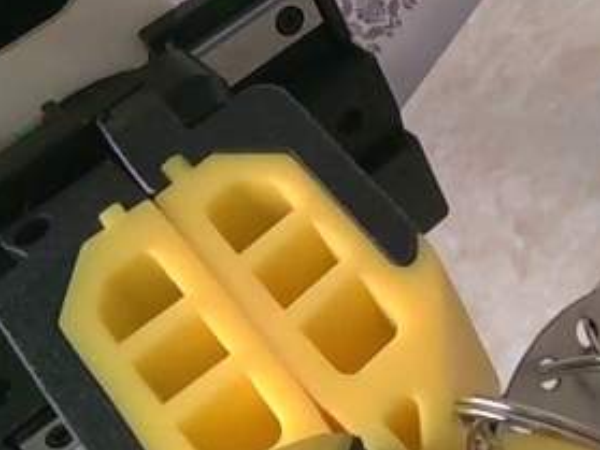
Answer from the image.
Which one is more in the foreground, the spot at pixel (201, 89) or the spot at pixel (598, 199)?
the spot at pixel (201, 89)
Please tell me the depth of the spot at pixel (420, 412) as seen from the camera.
roughly 0.105m
What depth does the camera see the spot at pixel (220, 162) at?
roughly 0.127m
which is deeper the spot at pixel (345, 401) or the spot at pixel (143, 147)
the spot at pixel (143, 147)
